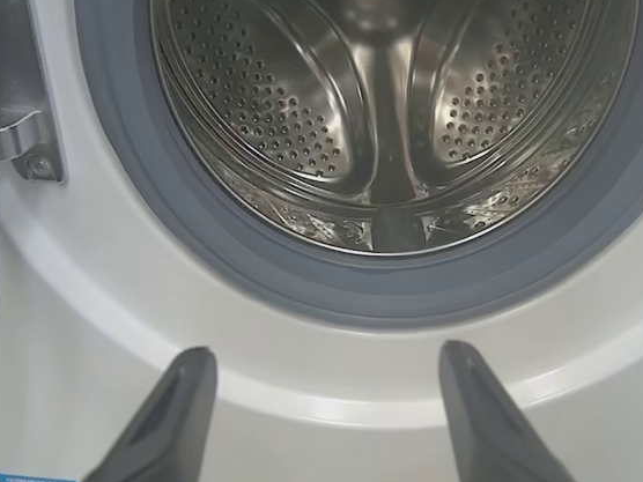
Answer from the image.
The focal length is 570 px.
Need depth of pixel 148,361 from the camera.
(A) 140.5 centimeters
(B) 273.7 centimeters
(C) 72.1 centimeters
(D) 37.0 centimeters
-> D
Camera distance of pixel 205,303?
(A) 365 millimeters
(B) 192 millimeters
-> A
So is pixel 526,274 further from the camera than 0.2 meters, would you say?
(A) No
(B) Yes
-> B
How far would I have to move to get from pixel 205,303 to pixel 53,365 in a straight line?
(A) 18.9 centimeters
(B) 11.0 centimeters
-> B
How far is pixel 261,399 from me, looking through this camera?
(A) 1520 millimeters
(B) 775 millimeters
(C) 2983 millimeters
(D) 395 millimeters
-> D
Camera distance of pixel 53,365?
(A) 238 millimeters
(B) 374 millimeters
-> B
